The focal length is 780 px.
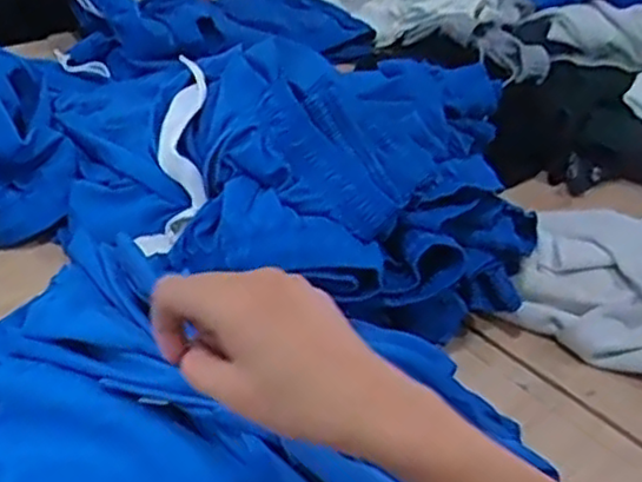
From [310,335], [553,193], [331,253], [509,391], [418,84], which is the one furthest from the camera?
[553,193]

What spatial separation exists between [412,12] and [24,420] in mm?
996

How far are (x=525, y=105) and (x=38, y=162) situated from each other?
650mm

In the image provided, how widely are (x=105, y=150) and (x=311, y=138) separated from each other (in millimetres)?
284

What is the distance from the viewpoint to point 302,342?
363 mm

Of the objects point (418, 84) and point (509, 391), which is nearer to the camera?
point (509, 391)

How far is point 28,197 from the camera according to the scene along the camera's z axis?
2.840 feet

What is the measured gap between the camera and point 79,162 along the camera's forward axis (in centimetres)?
90.0

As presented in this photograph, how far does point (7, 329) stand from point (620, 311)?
0.63 m

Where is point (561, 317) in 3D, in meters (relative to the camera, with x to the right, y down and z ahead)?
(0.252, 0.083, 0.840)

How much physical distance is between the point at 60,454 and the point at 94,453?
0.098 feet

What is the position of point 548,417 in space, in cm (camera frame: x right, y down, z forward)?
(21.6, 17.1, 75.3)

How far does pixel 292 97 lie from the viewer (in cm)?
75.7

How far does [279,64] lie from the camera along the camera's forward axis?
0.91 metres

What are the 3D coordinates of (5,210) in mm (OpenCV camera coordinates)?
(-352, -33, 852)

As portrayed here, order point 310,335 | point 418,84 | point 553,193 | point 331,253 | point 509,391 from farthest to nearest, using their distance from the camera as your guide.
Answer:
point 553,193, point 418,84, point 509,391, point 331,253, point 310,335

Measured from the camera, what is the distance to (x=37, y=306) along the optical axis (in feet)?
2.17

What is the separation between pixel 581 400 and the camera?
78.9 cm

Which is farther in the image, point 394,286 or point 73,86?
point 73,86

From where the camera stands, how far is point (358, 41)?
1.36m

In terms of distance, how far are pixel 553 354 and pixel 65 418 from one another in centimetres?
50.6

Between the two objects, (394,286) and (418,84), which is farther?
(418,84)

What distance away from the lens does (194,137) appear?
80.0 centimetres
